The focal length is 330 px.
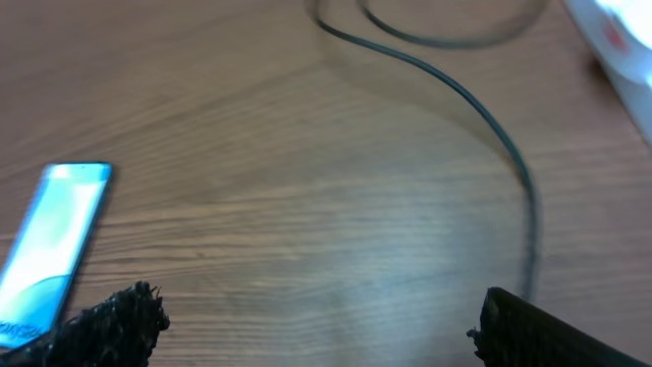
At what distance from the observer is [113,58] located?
1.236 feet

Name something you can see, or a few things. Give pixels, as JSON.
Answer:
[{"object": "cable", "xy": [508, 144]}]

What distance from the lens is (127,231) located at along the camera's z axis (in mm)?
277

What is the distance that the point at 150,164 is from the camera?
29.9 centimetres

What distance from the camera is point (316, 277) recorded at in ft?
0.733

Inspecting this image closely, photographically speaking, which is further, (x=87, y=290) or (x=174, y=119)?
(x=174, y=119)

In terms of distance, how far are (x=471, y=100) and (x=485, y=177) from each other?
0.062 metres

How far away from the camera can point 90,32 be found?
1.345 ft

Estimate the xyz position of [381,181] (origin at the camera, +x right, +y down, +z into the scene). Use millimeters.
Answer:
(42, 0, 238)

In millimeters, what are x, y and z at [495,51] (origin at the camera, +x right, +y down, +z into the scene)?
(134, -102, 256)

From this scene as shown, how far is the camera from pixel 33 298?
26.5 centimetres

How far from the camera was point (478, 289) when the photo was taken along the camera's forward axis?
0.646ft

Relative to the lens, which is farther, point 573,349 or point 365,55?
point 365,55

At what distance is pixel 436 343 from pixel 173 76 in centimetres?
33.2

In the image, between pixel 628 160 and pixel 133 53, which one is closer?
pixel 628 160

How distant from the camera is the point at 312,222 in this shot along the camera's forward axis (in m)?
0.239

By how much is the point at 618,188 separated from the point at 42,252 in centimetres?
43.2

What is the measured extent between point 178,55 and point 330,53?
0.169 meters
